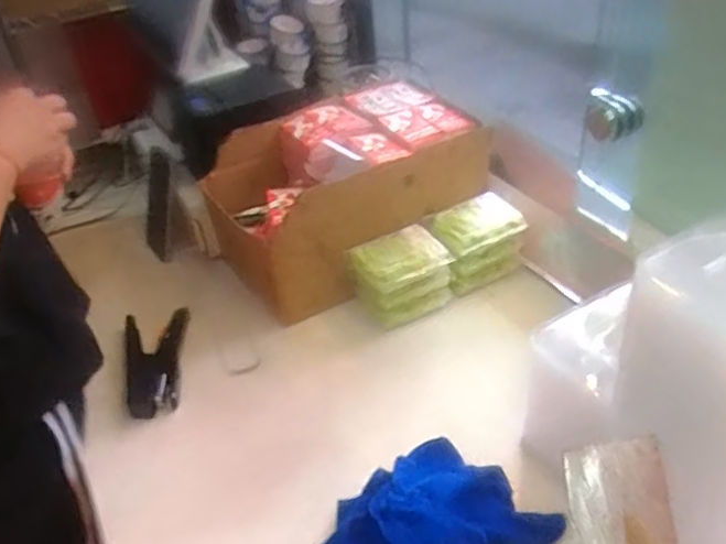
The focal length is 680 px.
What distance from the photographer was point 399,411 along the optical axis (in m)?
0.741

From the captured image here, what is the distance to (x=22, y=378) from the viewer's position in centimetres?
71.6

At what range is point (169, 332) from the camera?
85.4 centimetres

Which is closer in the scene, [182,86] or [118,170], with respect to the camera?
[182,86]

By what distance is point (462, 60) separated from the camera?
108.5 centimetres

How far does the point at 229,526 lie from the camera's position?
2.172 ft

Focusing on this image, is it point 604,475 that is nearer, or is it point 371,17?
point 604,475

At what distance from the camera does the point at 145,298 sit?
94.6 centimetres

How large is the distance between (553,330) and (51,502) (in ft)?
1.967

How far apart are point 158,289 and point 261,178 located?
0.706 ft

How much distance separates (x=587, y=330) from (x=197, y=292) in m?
0.520

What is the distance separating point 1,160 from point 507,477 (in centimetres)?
56.9

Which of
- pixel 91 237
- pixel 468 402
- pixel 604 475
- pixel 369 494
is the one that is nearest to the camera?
pixel 604 475

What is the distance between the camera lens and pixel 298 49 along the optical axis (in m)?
1.019

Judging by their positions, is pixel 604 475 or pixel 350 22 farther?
pixel 350 22

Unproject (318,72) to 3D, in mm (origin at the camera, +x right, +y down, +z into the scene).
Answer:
(-68, -310, 1055)

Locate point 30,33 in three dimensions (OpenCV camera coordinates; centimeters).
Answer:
(-55.5, -39.8, 112.9)

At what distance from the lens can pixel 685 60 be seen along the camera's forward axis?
2.017 ft

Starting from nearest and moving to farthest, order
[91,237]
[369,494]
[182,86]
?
[369,494]
[182,86]
[91,237]

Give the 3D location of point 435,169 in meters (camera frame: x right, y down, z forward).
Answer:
(0.091, -0.130, 0.859)

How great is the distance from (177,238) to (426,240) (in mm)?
396

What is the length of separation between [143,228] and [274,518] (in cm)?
58.7

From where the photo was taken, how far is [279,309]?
88.1cm
